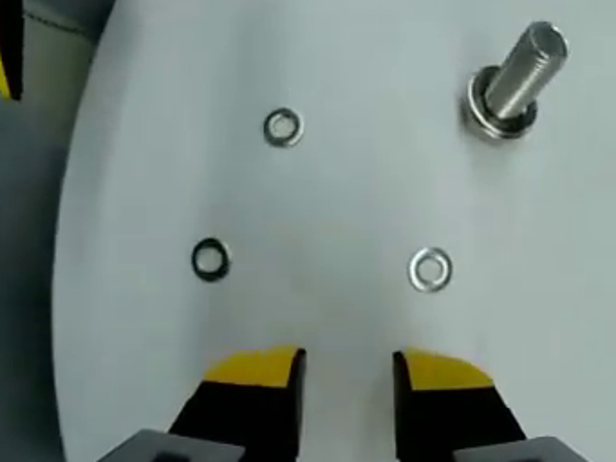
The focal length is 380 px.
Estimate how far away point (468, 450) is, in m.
0.058
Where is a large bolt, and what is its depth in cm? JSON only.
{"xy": [503, 94], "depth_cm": 14.4}
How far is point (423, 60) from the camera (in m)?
0.185
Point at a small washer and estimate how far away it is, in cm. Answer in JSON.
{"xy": [430, 267], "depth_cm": 15.9}
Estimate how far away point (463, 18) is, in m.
0.192
